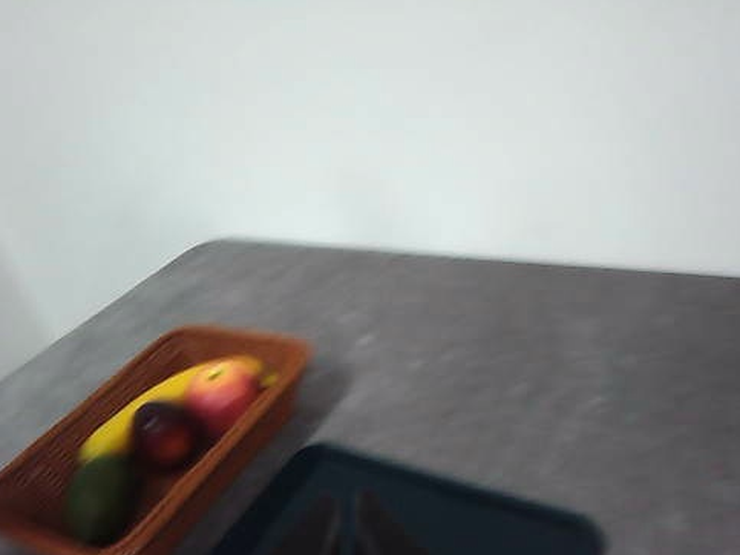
Does the end effector have to travel left to line up with the black tray located at (515, 543)? Reply YES or NO.

NO

how far in front of the tool tip is the black tray located at (515, 543), along the approach
Round it.

0.31 m

